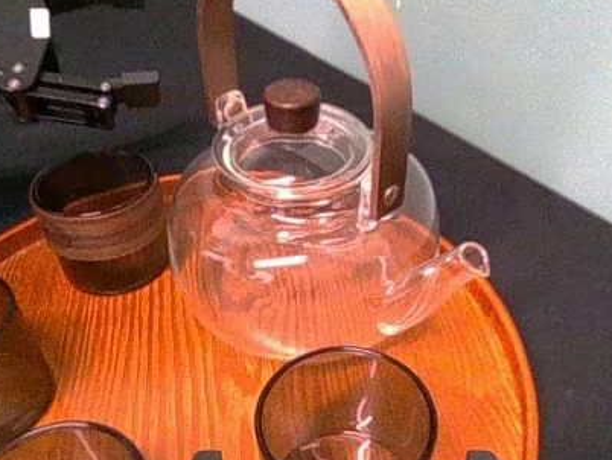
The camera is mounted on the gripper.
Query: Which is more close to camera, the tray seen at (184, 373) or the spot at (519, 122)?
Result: tray seen at (184, 373)
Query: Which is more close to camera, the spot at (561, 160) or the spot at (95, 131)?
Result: spot at (561, 160)
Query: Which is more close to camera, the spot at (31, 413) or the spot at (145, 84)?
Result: spot at (31, 413)
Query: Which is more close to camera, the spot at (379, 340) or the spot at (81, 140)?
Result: spot at (379, 340)
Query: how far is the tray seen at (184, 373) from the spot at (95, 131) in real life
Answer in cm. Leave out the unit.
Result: 29.0
